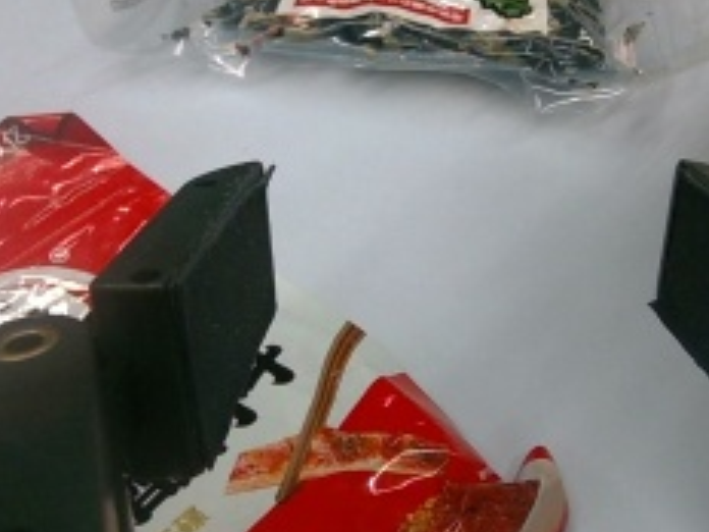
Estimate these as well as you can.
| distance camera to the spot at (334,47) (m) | 0.27 |
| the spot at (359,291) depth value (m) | 0.21 |
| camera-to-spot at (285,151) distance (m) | 0.25 |
